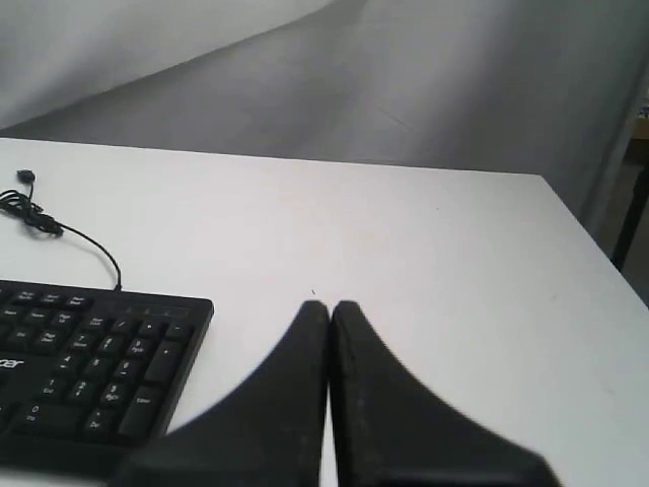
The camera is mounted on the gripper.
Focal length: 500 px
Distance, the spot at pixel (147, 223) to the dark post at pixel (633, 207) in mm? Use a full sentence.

The spot at pixel (147, 223) and the dark post at pixel (633, 207) sit about 819 millimeters from each other.

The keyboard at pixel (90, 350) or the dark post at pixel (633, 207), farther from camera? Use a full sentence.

Comparing the keyboard at pixel (90, 350) with the dark post at pixel (633, 207), the object at greater depth is the dark post.

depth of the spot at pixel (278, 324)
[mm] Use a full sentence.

The camera is separated from the spot at pixel (278, 324) by 400 millimeters.

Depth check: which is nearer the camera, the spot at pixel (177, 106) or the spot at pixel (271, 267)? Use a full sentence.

Comparing the spot at pixel (177, 106) with the spot at pixel (271, 267), the nearer to the camera is the spot at pixel (271, 267).

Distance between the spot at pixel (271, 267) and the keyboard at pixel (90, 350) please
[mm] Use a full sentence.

The estimated distance from the keyboard at pixel (90, 350) to the spot at pixel (271, 267) is 175 millimeters.

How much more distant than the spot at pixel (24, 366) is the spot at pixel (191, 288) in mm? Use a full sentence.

The difference in camera distance, the spot at pixel (191, 288) minus the spot at pixel (24, 366), is 112 millimeters.

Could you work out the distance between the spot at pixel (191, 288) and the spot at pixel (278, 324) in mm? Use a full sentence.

As the crow flies, the spot at pixel (191, 288) to the spot at pixel (278, 324) is 87 millimeters.

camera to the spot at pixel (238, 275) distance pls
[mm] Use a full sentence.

Relative to the camera, the spot at pixel (238, 275) sits at a depth of 452 millimeters.

